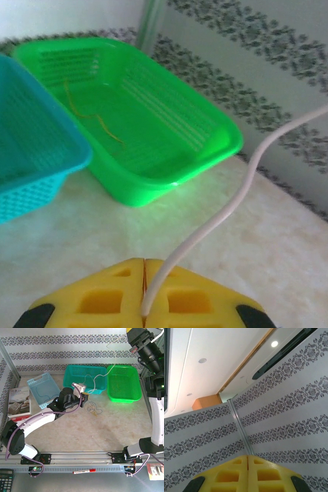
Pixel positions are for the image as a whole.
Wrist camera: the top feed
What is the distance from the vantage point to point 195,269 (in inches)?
15.68

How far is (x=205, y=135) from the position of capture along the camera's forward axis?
543mm

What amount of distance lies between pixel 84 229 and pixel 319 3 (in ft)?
1.736

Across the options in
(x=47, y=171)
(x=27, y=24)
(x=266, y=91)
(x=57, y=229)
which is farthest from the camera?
(x=266, y=91)

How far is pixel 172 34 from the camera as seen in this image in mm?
696

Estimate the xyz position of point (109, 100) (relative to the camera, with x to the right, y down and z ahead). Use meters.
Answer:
(-0.116, -0.133, 0.612)

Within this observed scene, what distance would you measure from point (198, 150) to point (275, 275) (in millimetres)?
247

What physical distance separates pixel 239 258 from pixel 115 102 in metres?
0.388

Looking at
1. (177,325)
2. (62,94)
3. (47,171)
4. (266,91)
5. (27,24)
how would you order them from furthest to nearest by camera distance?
(266,91) > (62,94) > (27,24) > (47,171) > (177,325)

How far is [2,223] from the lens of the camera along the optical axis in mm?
350

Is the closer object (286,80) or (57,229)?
(57,229)

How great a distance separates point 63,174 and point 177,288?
0.979ft

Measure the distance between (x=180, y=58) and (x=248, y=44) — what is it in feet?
0.547

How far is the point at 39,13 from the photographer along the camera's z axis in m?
0.492

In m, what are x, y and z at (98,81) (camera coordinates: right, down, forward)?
(-0.146, -0.183, 0.636)

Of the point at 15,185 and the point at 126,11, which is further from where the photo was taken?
the point at 126,11

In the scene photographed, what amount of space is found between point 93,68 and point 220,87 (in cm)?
28.6

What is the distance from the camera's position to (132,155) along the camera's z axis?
0.517 metres

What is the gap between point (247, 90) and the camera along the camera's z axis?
0.641 metres

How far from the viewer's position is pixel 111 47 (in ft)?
1.982

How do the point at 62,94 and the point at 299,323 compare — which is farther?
the point at 62,94

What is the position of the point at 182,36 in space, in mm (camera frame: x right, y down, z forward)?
(42, -296, 683)

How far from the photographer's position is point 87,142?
34.9 centimetres
